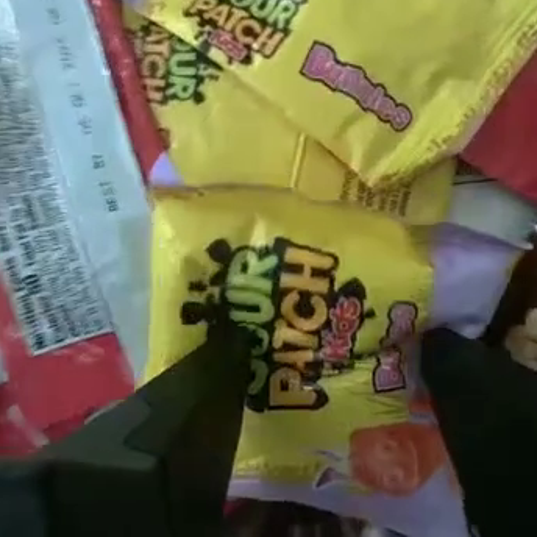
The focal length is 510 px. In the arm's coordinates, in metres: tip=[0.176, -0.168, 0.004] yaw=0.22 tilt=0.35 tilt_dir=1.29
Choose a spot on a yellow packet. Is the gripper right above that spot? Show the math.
Yellow packet: pixel (308, 334)
Where the gripper would land: (335, 349)
Error right in the picture: about -0.008 m
Error up in the picture: about 0.005 m
Picture right, in the arm's axes = (cos(yaw), sin(yaw)) = (cos(0.22), sin(0.22)) = (0.976, 0.218)
Picture up, in the arm's axes = (-sin(yaw), cos(yaw)) = (-0.218, 0.976)
Move = error right * picture right + error up * picture up = -0.008 * (0.976, 0.218) + 0.005 * (-0.218, 0.976) = (-0.009, 0.003) m
Target = tip + move = (0.176, -0.168) + (-0.009, 0.003) = (0.167, -0.165) m
Length of the move = sqrt((-0.009)^2 + 0.003^2) = 0.009 m
Lined up (within 0.02 m)? 0.009 < 0.02, so yes
